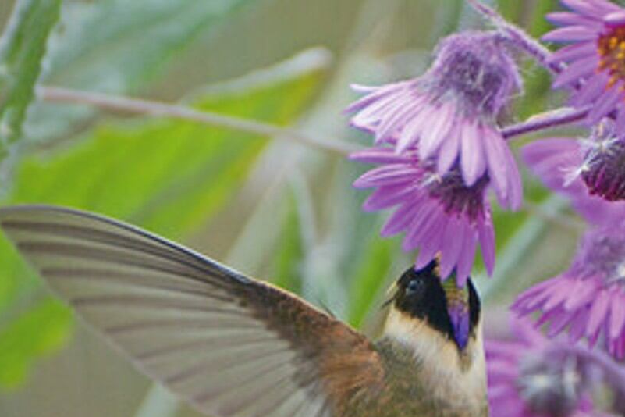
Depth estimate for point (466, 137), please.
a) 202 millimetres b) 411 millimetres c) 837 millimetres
b) 411 millimetres
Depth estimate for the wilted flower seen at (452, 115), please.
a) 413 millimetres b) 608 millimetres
a) 413 millimetres
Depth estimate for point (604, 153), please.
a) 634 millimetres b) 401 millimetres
b) 401 millimetres
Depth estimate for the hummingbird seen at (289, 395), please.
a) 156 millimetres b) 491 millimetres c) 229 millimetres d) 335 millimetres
b) 491 millimetres
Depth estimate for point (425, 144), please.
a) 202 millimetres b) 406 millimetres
b) 406 millimetres
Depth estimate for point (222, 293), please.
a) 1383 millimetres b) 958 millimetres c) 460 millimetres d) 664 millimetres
c) 460 millimetres
